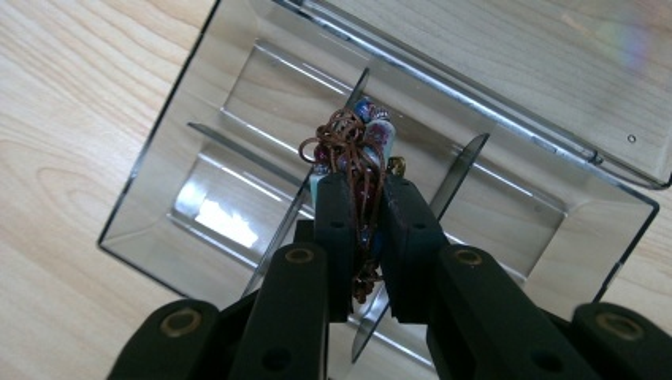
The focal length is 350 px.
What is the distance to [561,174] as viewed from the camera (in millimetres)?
168

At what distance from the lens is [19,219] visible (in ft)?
0.632

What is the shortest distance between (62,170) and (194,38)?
4.07 inches

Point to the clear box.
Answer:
[197,135]

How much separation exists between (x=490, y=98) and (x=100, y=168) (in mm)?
209

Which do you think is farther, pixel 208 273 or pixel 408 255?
pixel 208 273

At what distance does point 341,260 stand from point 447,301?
0.024 m

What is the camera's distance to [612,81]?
0.166m

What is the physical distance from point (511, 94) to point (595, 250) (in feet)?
0.280

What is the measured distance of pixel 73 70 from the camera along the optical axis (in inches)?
7.28

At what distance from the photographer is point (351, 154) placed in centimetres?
11.3

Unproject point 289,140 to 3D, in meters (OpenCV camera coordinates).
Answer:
(-0.024, -0.025, 0.177)

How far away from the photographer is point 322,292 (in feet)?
0.201

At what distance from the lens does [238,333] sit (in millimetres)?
66

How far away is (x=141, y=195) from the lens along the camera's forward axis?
150mm

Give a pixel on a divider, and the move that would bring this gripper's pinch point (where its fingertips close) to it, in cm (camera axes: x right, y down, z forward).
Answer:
(357, 91), offset (0.2, -5.5, 5.6)

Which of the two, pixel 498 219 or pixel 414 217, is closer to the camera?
pixel 414 217

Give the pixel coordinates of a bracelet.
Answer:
(354,149)

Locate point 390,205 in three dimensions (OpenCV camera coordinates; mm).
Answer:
(15, 4, 91)
